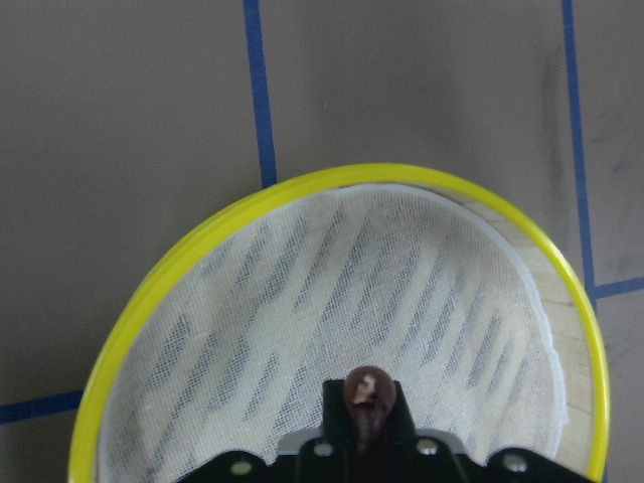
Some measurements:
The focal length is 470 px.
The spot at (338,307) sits 20 cm from the camera.
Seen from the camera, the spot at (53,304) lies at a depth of 24 cm.
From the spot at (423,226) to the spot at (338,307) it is 5 cm.
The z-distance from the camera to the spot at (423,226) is 20 cm.
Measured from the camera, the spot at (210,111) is 26 cm away.
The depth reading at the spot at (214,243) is 15 cm.
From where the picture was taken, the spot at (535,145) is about 33 cm away.
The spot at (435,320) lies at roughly 22 cm from the camera.
